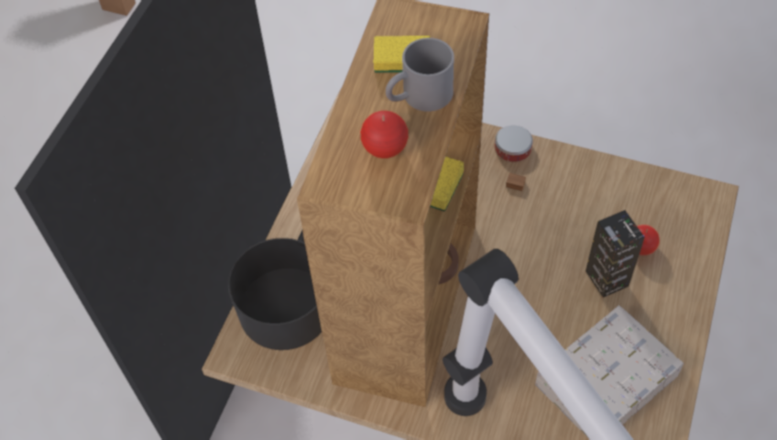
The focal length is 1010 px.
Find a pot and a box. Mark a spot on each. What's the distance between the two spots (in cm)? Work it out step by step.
Pot: at (276, 294), depth: about 211.5 cm
Box: at (619, 365), depth: about 193.9 cm
Offset across the image: about 68.7 cm
Depth offset = 211.5 - 193.9 = 17.6 cm
Distance = sqrt(offset across the image^2 + depth offset^2) = sqrt(68.7^2 + 17.6^2) = 70.9 cm
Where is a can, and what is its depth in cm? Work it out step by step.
Position in the image: (513, 143)
Edges: (495, 143), (531, 143)
Apparent size = 531 - 495 = 36 px
Real size: about 8.2 cm
Depth = focal length * real size / apparent size = 1010 * 8.2 / 36 = 230.1 cm
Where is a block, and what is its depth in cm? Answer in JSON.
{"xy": [515, 181], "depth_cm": 223.5}
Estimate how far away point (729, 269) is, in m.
3.039
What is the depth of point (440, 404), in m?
1.970
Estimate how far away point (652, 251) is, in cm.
211.2
